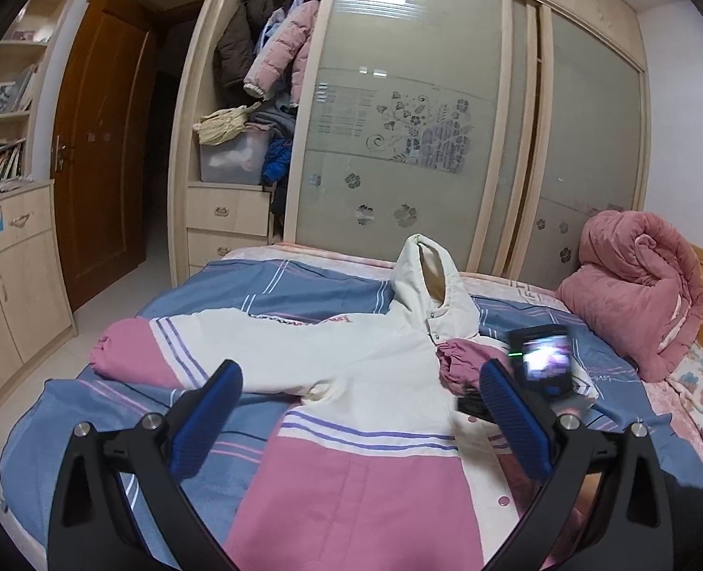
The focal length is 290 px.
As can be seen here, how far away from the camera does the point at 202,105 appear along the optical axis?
1031 mm

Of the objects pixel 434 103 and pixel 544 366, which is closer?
pixel 544 366

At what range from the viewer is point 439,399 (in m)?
0.431

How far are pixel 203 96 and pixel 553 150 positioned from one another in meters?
1.621

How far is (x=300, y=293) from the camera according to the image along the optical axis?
71.1 centimetres

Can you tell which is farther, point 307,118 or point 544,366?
point 307,118

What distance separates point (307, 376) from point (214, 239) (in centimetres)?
106.5

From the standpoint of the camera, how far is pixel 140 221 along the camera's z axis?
1.785 metres

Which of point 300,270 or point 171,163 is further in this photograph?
point 171,163

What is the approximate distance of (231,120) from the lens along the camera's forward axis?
99.8 centimetres

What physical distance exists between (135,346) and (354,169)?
0.934m

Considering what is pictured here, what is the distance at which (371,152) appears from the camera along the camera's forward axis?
1.007 meters

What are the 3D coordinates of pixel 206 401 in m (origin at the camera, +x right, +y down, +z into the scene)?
(-0.050, 0.040, 0.085)

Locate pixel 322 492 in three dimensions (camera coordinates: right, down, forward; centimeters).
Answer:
(-3.2, 21.8, 24.5)

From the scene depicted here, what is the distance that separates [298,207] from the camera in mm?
1103

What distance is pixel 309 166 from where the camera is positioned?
40.81 inches

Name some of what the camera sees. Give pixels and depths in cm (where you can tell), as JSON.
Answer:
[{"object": "brown door", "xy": [102, 169]}, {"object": "rolled pink quilt", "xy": [636, 290]}, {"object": "sliding-door wardrobe", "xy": [406, 122], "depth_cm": 95.4}, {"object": "cuff", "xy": [463, 361], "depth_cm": 47.2}, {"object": "blue striped cover", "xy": [275, 286], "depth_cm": 73.2}, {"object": "floral sheet", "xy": [697, 394]}]

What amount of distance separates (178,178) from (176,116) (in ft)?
0.954
